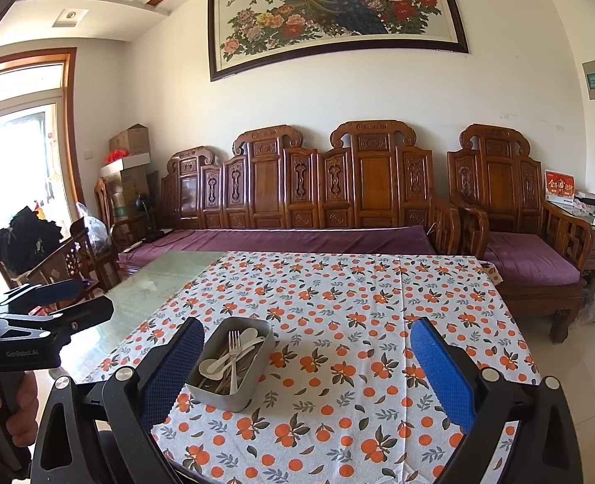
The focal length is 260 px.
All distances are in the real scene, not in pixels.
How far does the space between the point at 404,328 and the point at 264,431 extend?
0.366 m

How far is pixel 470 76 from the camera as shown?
1067mm

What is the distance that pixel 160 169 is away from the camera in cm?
203.9

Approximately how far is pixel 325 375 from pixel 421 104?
1535 millimetres

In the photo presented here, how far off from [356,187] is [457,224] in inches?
29.48

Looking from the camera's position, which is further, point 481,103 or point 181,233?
point 181,233

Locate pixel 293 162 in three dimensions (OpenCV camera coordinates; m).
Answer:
(-0.025, -0.511, 1.588)

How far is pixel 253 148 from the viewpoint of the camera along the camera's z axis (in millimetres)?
1661

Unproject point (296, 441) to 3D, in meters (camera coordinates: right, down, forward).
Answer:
(-0.004, 0.306, 0.305)

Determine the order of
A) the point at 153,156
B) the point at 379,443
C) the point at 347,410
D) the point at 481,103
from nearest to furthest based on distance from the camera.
the point at 379,443, the point at 347,410, the point at 481,103, the point at 153,156

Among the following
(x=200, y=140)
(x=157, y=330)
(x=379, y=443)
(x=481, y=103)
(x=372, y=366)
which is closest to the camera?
(x=379, y=443)

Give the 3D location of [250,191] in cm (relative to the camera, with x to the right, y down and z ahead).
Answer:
(-32.8, -34.6, 172.3)

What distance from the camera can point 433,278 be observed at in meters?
0.682

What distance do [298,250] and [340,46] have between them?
4.289ft

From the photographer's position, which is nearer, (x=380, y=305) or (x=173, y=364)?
(x=173, y=364)

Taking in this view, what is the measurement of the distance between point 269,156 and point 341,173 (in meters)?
0.498

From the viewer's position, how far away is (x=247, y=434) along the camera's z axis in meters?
0.321

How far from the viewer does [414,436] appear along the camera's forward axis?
0.897 ft

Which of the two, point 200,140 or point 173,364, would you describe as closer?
point 173,364

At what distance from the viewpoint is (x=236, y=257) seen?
3.302 ft

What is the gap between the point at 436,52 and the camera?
1092mm

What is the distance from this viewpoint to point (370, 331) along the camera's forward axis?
528 millimetres

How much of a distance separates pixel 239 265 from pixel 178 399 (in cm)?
59.2
